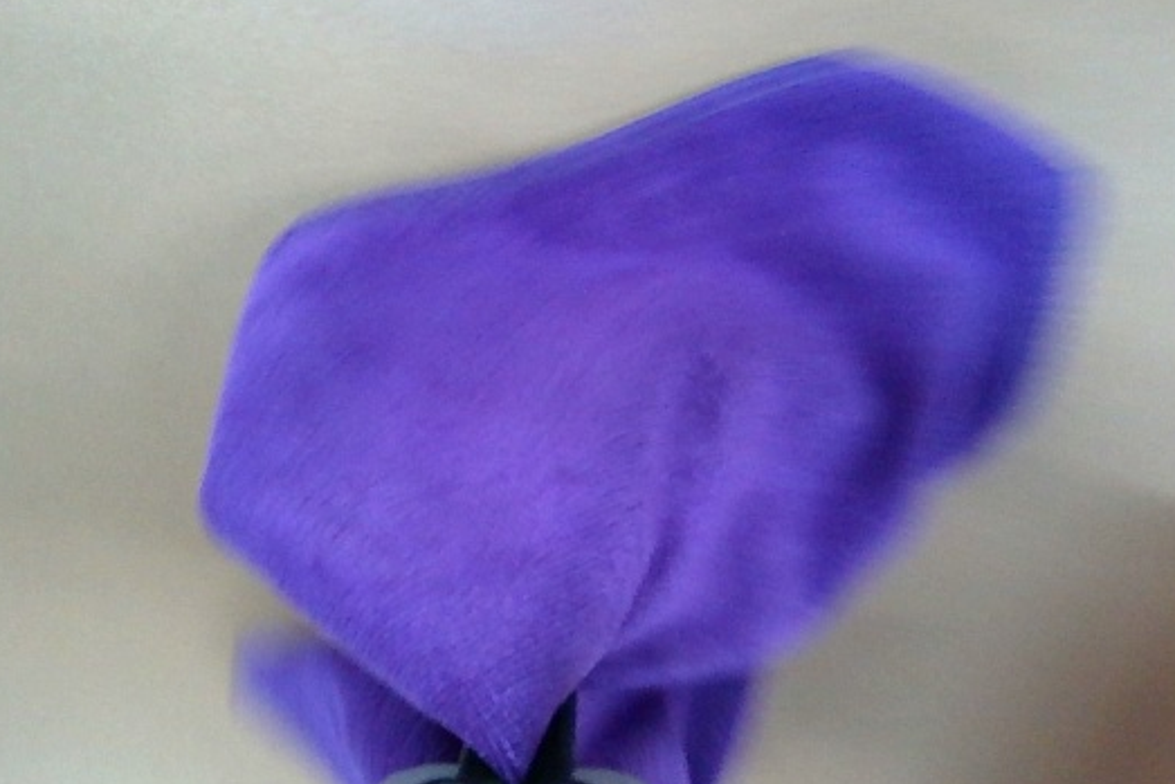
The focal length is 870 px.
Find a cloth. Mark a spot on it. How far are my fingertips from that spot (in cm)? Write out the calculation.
Where the fingertips would meet: at (532, 735), depth: about 16.4 cm
Cloth: at (652, 418), depth: about 19.2 cm
Forward = object depth - fingertip depth = 19.2 - 16.4 = 2.8 cm
Right of the fingertips: about 2.5 cm
Down from the fingertips: about -6.0 cm
Distance = sqrt(forward^2 + right^2 + down^2) = sqrt(2.8^2 + 2.5^2 + (-6.0)^2) = 7.1 cm
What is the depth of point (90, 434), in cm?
22.8
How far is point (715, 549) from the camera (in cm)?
20.2
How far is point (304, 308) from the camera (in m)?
0.194
